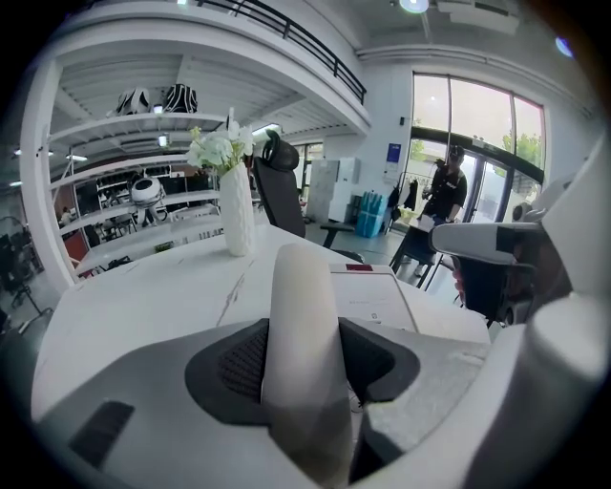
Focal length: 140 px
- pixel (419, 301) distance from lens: 0.23 m.
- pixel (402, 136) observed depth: 2.42 m.
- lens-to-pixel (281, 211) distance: 0.62 m.
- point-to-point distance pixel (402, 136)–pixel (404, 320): 4.01 m.
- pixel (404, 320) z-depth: 0.13 m.
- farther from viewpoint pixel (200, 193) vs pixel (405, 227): Pixel (405, 227).
